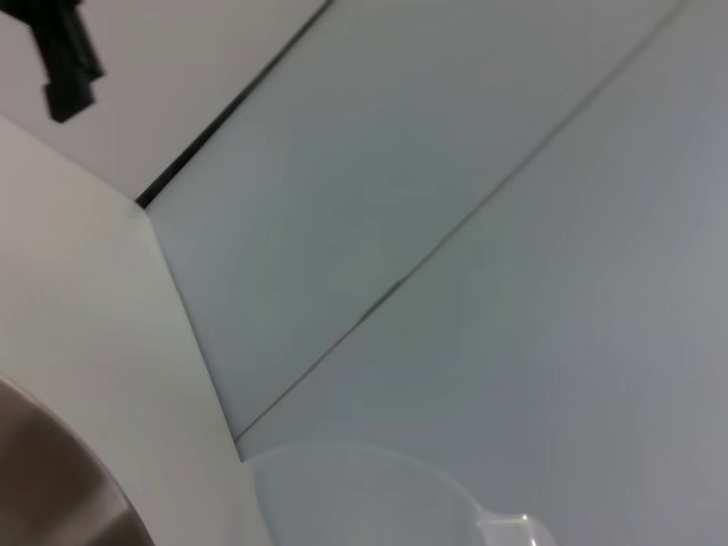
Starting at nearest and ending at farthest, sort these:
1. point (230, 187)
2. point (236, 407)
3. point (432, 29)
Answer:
point (236, 407) → point (432, 29) → point (230, 187)

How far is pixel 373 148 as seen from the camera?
679mm

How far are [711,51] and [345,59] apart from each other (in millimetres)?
398

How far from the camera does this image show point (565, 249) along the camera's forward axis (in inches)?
19.55

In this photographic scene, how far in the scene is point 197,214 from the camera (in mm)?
819

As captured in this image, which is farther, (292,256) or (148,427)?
(292,256)

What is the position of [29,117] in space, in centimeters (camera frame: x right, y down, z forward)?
(-38.3, -17.6, 77.8)

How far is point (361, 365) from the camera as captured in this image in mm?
562

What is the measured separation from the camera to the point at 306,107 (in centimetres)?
78.3

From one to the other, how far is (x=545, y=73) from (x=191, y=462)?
1.402 ft

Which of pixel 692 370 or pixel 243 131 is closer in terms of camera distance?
pixel 692 370

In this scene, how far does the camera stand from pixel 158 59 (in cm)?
79.9

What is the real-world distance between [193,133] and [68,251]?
0.28 m

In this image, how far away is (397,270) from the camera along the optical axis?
586 millimetres

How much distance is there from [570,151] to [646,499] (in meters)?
0.26

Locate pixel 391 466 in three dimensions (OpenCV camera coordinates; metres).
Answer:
(0.015, 0.140, 0.502)

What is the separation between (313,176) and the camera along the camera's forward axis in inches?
28.23

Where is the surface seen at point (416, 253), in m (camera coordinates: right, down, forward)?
(0.038, -0.018, 0.582)

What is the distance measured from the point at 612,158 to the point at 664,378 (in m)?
0.17

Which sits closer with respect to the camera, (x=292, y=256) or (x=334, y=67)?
(x=292, y=256)

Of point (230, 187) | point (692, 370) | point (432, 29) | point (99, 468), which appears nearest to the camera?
point (99, 468)

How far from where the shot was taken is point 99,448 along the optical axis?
45.7 cm

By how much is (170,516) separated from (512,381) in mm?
247
